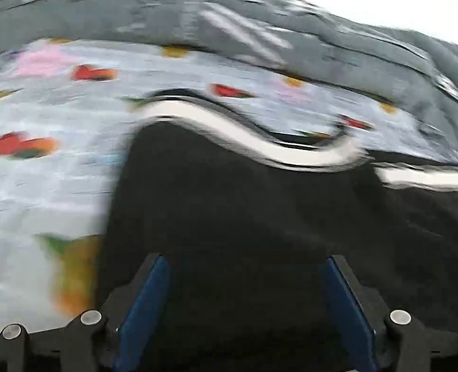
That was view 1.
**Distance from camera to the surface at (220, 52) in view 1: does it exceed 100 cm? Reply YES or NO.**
NO

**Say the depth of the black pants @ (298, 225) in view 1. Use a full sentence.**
The black pants @ (298, 225) in view 1 has a depth from the camera of 21.4 cm.

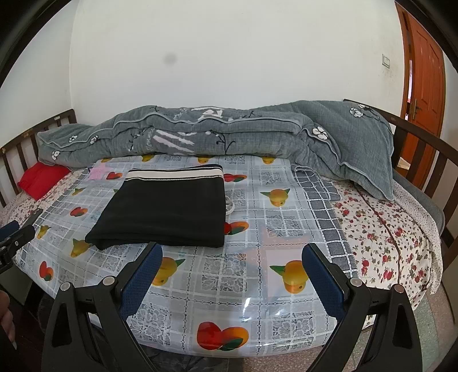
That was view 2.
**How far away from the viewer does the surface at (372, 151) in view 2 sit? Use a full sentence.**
Relative to the camera, the surface at (372, 151) in view 2 sits at a depth of 46.2 cm.

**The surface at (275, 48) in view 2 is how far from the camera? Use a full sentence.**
The estimated depth of the surface at (275, 48) in view 2 from the camera is 66.3 cm.

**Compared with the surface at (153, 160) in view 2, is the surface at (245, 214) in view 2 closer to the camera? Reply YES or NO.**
YES

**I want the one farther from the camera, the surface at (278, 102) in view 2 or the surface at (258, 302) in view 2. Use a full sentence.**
Between the surface at (278, 102) in view 2 and the surface at (258, 302) in view 2, the object deeper in the scene is the surface at (278, 102) in view 2.

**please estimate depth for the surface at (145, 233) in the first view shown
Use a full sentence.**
The surface at (145, 233) in the first view shown appears at a camera distance of 18.4 cm.

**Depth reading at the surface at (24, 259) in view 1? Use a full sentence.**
The surface at (24, 259) in view 1 lies at roughly 15.6 cm from the camera.

